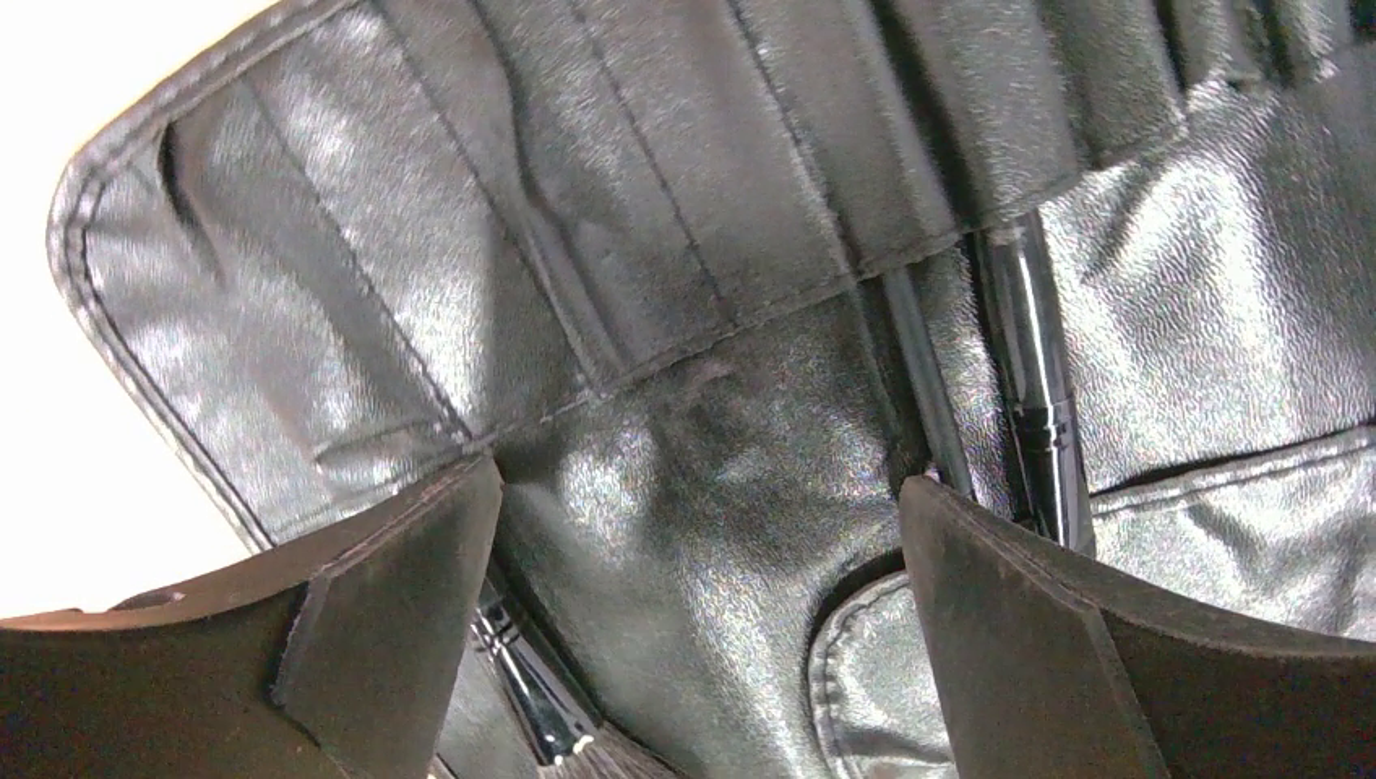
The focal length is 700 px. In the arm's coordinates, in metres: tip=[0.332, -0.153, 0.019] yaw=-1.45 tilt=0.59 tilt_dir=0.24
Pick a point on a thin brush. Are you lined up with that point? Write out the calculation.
Thin brush: pixel (580, 747)
Where the gripper would land: (697, 480)
Offset right in the image ≈ -0.028 m
Offset up in the image ≈ -0.074 m
Image right, in the arm's axes = (cos(yaw), sin(yaw)) = (cos(-1.45), sin(-1.45)) = (0.121, -0.993)
Image up, in the arm's axes = (-sin(yaw), cos(yaw)) = (0.993, 0.121)
Move = offset right × image right + offset up × image up = -0.028 × (0.121, -0.993) + (-0.074) × (0.993, 0.121) = (-0.077, 0.019) m
New position = tip + move = (0.332, -0.153) + (-0.077, 0.019) = (0.255, -0.134) m
Distance to move = √((-0.077)² + 0.019²) = 0.079 m
Lined up (within 0.02 m)? 0.079 ≥ 0.02, so no
